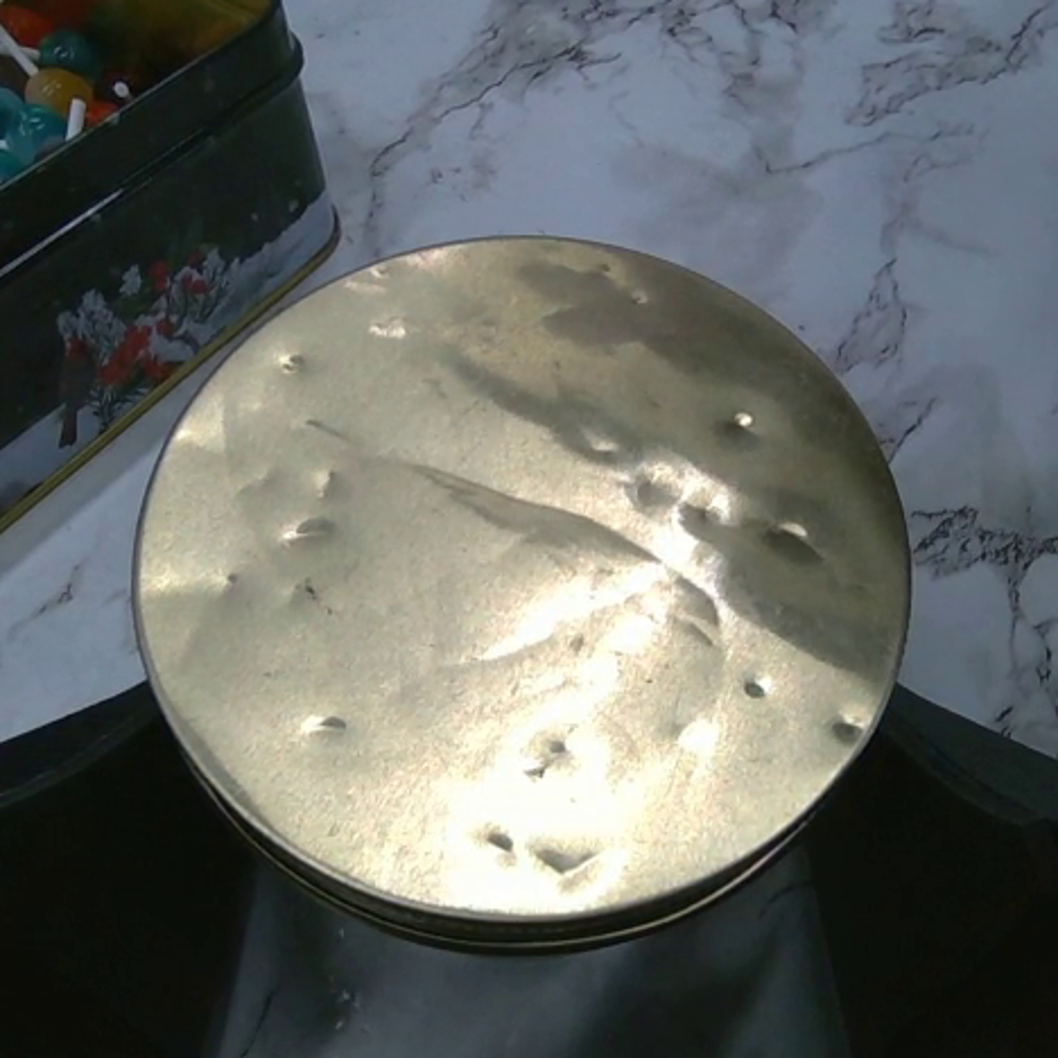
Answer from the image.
To grasp the dented gold lid at pixel <516, 570>, what opening width is needed?
(A) 7.8 centimeters
(B) 16.2 centimeters
A
Which object has the greater depth, the square tin at pixel <87, 322> or the dented gold lid at pixel <516, 570>?
(A) the dented gold lid
(B) the square tin
B
